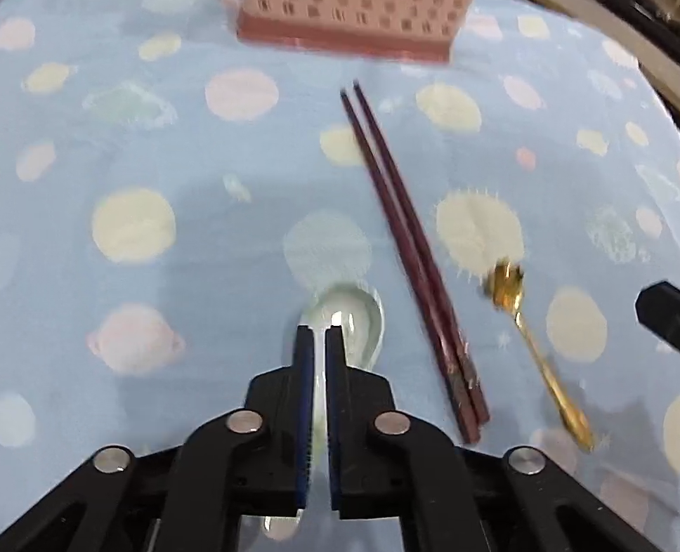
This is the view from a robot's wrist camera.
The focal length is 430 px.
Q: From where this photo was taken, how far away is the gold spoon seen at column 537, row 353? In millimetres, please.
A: Approximately 224 millimetres.
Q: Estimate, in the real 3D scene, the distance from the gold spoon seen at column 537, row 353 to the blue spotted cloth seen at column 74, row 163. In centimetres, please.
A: Approximately 28.8 centimetres.
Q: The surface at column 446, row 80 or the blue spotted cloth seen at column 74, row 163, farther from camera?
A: The surface at column 446, row 80.
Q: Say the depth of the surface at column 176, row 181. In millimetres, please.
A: Approximately 225 millimetres.
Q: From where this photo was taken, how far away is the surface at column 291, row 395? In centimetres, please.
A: Approximately 9.7 centimetres.
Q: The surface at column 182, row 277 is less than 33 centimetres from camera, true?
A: Yes.
